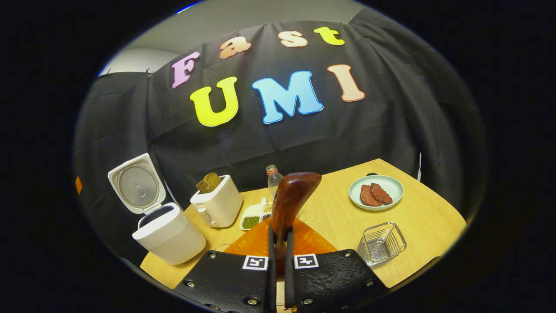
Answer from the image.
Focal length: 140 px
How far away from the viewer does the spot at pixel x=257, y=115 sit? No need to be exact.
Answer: Roughly 73 cm.
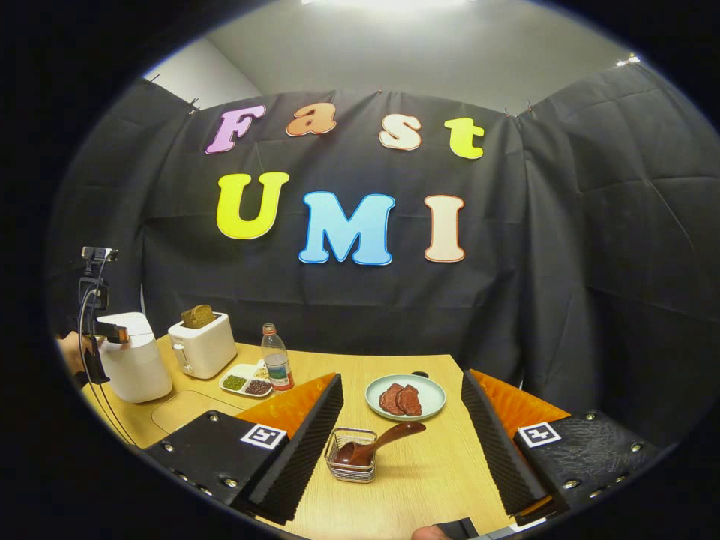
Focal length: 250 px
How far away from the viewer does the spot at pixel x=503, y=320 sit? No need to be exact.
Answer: Roughly 77 cm.
